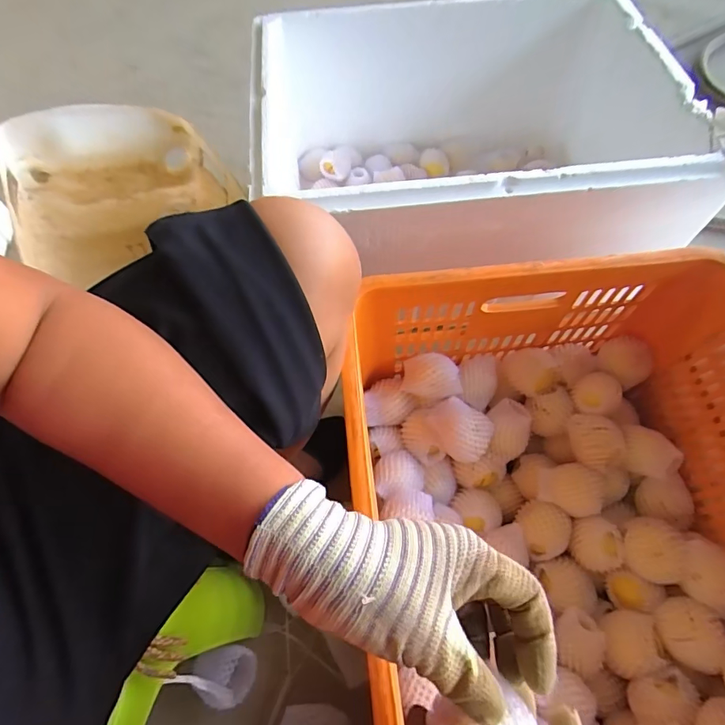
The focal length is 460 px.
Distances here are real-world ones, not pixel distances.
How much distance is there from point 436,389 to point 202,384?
353 millimetres

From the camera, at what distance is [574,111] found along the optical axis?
0.85m

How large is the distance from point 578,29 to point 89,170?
2.871 ft

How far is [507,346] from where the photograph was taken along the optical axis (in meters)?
0.60

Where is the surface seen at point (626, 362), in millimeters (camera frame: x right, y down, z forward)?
(346, 0, 591)

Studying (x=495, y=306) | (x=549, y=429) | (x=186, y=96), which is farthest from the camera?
(x=186, y=96)

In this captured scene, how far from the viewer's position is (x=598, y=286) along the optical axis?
0.49 meters

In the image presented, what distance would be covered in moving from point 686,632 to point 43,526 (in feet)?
1.92

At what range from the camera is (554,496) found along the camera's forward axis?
1.803 ft

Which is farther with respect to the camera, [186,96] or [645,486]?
[186,96]

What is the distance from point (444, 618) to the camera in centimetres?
21.9

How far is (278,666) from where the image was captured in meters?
0.57

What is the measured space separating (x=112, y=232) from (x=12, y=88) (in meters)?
0.91

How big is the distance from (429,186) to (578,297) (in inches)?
8.31

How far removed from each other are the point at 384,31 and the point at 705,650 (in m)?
0.93

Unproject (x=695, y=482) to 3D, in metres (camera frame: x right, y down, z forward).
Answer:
(0.399, 0.143, 0.544)

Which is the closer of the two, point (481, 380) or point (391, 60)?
point (481, 380)

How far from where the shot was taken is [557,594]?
1.714ft

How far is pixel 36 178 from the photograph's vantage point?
733 mm

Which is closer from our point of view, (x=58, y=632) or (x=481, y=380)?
(x=58, y=632)

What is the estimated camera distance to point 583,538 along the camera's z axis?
538 mm

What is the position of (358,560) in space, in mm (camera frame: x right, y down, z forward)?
(-2, 93, 218)

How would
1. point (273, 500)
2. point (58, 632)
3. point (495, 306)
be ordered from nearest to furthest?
point (273, 500)
point (58, 632)
point (495, 306)
